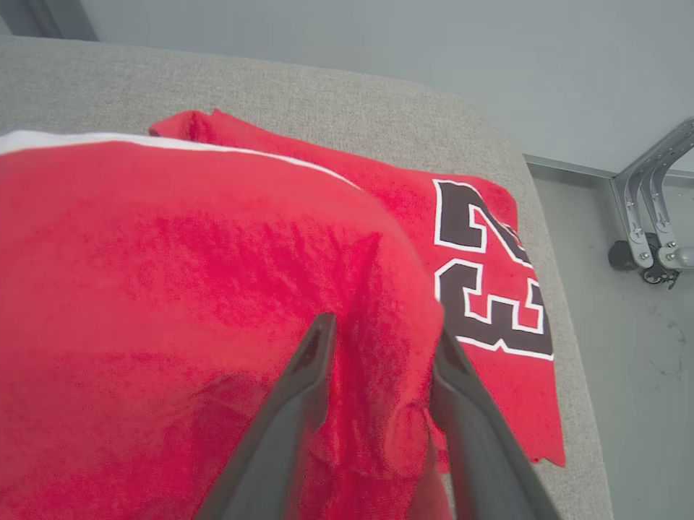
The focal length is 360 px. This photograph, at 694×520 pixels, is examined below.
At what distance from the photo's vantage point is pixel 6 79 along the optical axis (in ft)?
0.758

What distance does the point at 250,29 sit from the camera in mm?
520

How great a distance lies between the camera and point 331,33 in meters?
0.522

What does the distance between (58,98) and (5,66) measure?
0.160 ft

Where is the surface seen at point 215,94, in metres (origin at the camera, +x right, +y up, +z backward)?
(-0.087, 0.110, -0.252)

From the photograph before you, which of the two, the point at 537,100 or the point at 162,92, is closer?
the point at 162,92

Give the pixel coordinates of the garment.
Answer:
(126, 288)

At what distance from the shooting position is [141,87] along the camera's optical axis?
0.246m

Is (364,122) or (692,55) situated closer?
(364,122)

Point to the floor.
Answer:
(669, 398)

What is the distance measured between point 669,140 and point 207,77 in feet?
2.535

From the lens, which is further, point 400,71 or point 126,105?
point 400,71

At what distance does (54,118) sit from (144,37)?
40.2 cm

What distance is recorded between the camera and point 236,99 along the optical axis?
25.1 centimetres

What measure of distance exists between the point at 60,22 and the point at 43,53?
35.3cm

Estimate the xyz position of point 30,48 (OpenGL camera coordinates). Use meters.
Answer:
(-0.211, 0.141, -0.251)

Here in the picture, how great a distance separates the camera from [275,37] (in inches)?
20.83

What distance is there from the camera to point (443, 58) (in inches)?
21.50

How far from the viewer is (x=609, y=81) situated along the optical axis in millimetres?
550
